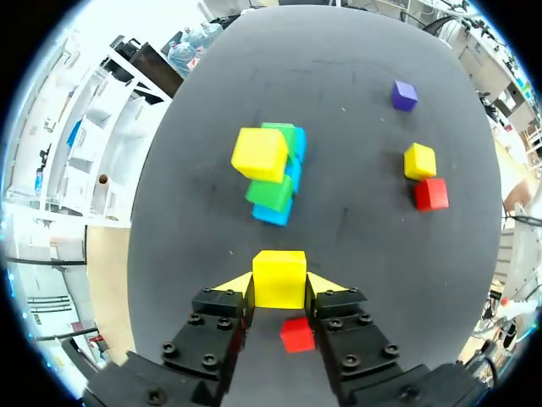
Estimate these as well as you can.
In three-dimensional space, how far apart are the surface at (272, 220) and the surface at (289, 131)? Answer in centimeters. 8.5 cm
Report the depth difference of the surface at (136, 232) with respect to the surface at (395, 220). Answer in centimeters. 7.7 cm
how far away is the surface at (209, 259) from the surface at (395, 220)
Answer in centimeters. 23.1 cm
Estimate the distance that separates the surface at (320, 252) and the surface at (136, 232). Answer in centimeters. 31.3 cm
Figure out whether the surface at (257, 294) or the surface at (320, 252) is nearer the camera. The surface at (257, 294)
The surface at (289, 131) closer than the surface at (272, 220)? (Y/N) Y
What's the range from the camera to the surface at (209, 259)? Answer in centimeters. 21.1 cm
